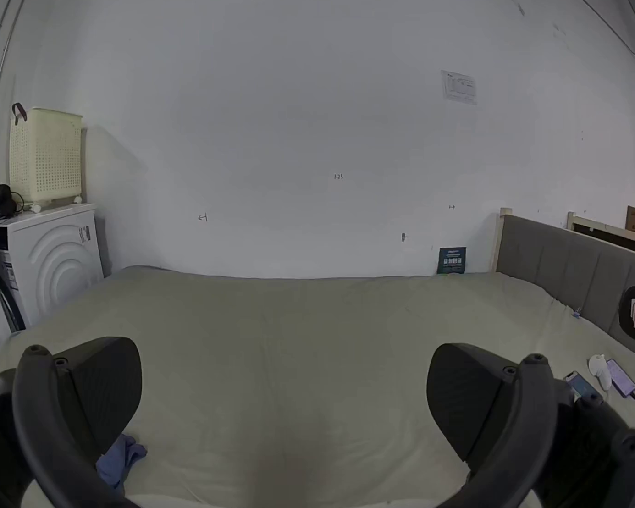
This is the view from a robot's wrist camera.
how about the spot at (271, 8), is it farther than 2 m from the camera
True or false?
False.
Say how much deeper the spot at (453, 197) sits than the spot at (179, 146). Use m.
0.183
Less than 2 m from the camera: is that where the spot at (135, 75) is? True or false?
True.
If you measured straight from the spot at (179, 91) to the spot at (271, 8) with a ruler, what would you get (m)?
0.620
